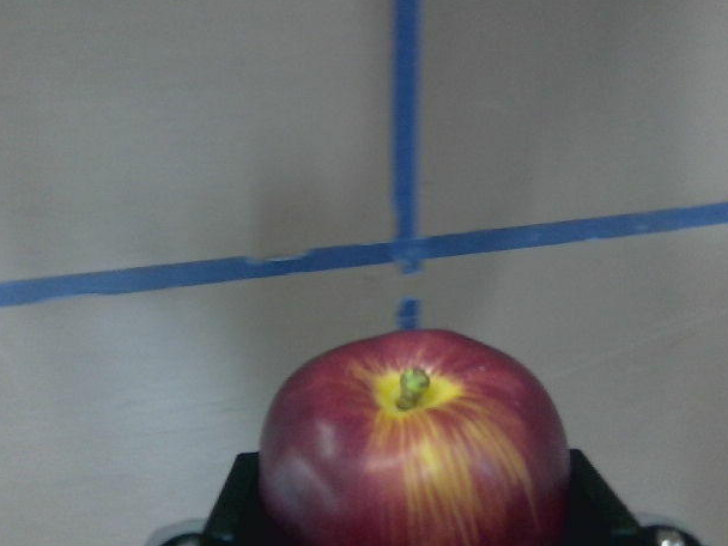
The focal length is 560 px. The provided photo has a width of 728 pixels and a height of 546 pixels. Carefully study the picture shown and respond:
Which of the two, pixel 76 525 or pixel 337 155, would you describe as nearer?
pixel 337 155

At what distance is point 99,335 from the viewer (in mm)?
226

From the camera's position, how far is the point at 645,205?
240mm

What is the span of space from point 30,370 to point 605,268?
9.79 inches

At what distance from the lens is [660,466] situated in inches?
11.46

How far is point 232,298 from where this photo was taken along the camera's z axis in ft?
0.75

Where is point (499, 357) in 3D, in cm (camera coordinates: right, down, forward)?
(4.0, 2.5, 16.2)

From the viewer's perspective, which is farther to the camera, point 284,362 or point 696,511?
point 696,511

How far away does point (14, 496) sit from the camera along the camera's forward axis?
245 millimetres

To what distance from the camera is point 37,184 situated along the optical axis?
0.668 feet

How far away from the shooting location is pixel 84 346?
0.23m

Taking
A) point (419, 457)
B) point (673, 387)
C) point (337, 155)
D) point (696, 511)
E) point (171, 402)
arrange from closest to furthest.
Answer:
point (419, 457) < point (337, 155) < point (171, 402) < point (673, 387) < point (696, 511)

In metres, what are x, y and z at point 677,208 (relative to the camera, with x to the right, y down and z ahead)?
(0.137, -0.028, 0.243)

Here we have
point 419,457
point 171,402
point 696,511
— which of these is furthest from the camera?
point 696,511

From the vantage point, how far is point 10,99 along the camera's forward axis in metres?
0.19

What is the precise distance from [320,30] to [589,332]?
176 mm

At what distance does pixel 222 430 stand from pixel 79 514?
7.7 centimetres

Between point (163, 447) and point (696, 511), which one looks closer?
point (163, 447)

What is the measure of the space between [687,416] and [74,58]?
31.7cm

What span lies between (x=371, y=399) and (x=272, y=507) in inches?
1.40

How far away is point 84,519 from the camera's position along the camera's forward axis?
0.25m

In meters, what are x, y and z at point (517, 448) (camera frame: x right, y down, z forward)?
(0.037, 0.042, 0.134)

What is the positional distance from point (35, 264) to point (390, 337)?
146mm
